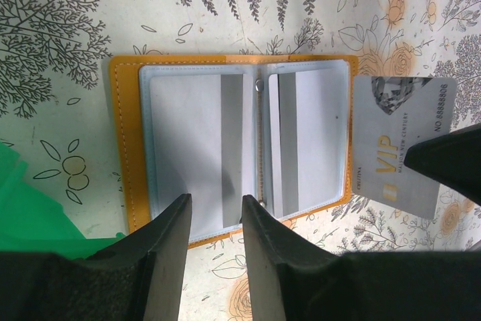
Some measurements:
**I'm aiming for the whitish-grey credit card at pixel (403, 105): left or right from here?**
Right

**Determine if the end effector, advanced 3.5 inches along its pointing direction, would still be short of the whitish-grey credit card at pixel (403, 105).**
Nope

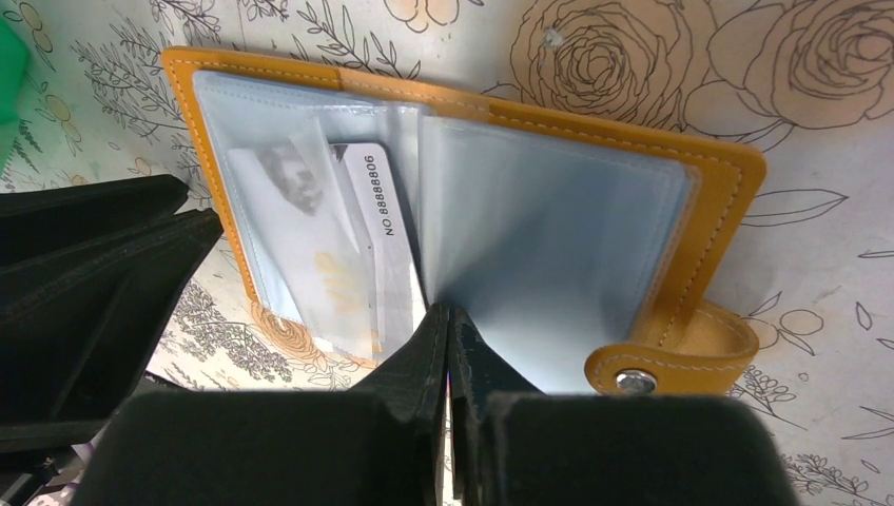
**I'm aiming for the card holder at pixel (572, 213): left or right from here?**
Right

